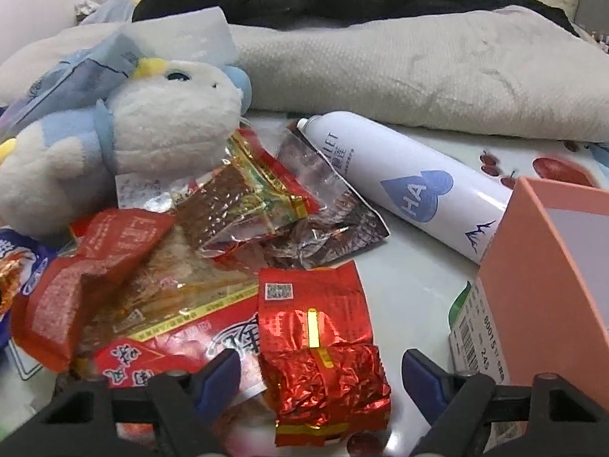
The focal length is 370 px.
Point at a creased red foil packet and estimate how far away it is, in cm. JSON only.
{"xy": [319, 359], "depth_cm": 16.0}
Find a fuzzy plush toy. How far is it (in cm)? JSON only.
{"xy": [169, 121], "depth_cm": 23.8}
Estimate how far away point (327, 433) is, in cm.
14.7
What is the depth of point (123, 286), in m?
0.189
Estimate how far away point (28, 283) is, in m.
0.217
